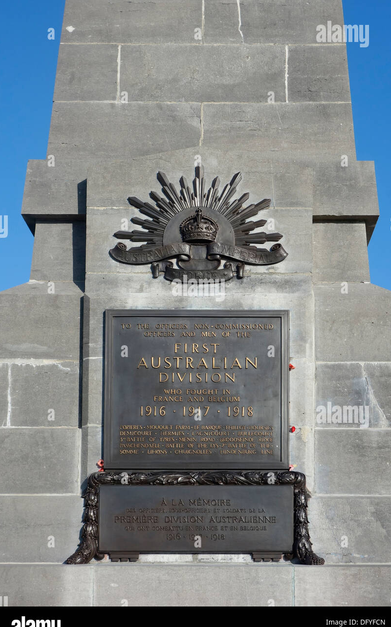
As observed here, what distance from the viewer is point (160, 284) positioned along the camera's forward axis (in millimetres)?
11274

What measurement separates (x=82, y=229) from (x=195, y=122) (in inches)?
95.0

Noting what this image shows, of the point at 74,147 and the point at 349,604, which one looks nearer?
the point at 349,604

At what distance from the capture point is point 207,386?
10.9 meters

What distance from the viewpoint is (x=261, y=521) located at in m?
10.5

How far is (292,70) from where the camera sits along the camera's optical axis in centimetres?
1264

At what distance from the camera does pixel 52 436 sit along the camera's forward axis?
36.6 ft

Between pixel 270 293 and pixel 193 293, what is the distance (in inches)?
42.2

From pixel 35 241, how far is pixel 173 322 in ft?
8.76

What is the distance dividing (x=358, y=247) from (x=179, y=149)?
9.92ft

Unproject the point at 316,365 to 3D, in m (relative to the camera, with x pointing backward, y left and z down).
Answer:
(-11.28, -1.71, 0.73)

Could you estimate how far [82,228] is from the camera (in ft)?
39.9

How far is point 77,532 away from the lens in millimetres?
10780

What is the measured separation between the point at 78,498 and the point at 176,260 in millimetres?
3542

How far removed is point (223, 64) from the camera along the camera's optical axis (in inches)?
499

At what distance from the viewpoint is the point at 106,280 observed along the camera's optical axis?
11331 millimetres

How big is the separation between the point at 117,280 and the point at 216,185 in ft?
6.47

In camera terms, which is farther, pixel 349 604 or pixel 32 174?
pixel 32 174

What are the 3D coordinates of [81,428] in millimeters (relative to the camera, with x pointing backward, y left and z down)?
(-11159, 1578, 1591)

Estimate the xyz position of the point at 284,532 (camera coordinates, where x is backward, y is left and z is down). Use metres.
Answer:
(-10.54, -1.17, 2.87)
